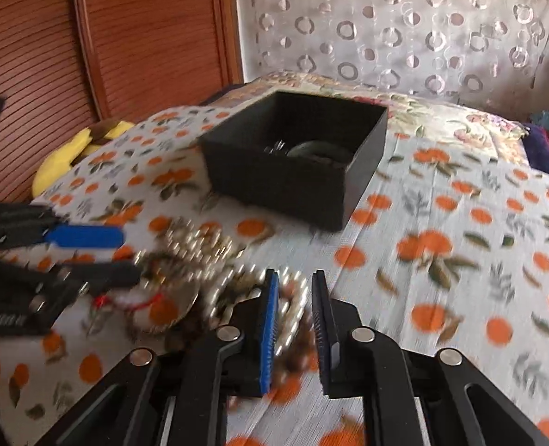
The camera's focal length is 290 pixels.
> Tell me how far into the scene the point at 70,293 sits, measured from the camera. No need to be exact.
Its depth is about 12 cm.
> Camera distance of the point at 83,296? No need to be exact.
About 18 cm.
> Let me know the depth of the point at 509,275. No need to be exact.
Roughly 15 cm.
